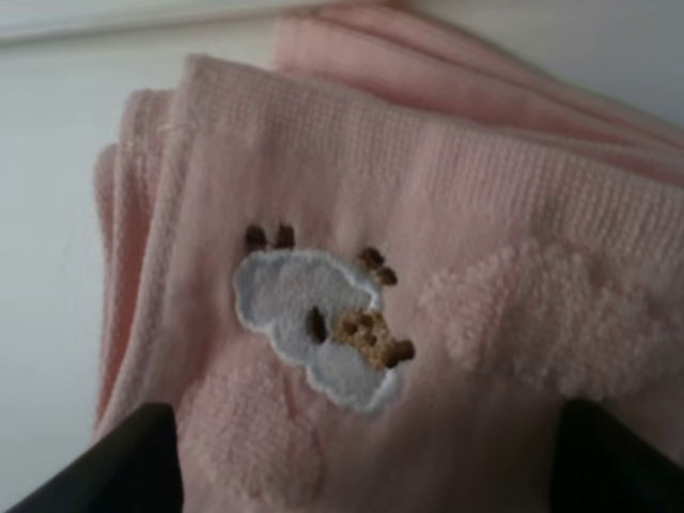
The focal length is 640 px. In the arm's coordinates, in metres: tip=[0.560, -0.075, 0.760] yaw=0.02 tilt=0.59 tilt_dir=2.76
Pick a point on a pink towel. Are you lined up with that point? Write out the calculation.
Pink towel: at (449, 214)
Where the gripper would land: (386, 410)
Error right in the image ≈ 0.009 m
Error up in the image ≈ 0.039 m
Image right, in the arm's axes = (cos(yaw), sin(yaw)) = (cos(0.02), sin(0.02)) = (1.000, 0.020)
Image up, in the arm's axes = (-sin(yaw), cos(yaw)) = (-0.020, 1.000)
Move = error right × image right + error up × image up = 0.009 × (1.000, 0.020) + 0.039 × (-0.020, 1.000) = (0.008, 0.039) m
New position = tip + move = (0.560, -0.075) + (0.008, 0.039) = (0.568, -0.036) m
Distance to move = √(0.008² + 0.039²) = 0.040 m
Lined up (within 0.02 m)? 0.040 ≥ 0.02, so no
